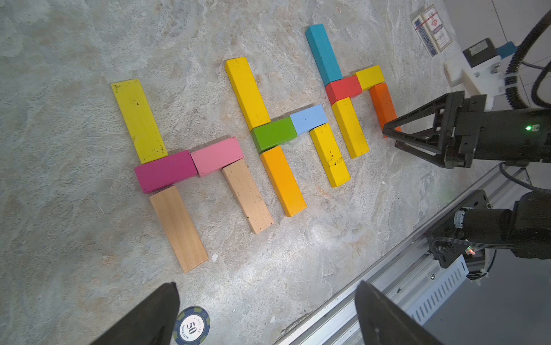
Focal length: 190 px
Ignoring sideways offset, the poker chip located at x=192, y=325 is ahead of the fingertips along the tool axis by 0.06m.
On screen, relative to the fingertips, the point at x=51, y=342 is lower.
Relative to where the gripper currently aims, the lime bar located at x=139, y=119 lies 0.15m to the left and 0.05m up.
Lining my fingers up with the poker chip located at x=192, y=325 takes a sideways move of 0.09m to the left.
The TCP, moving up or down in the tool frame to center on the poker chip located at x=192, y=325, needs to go 0.15m down.
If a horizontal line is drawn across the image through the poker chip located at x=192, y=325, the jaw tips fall above it.
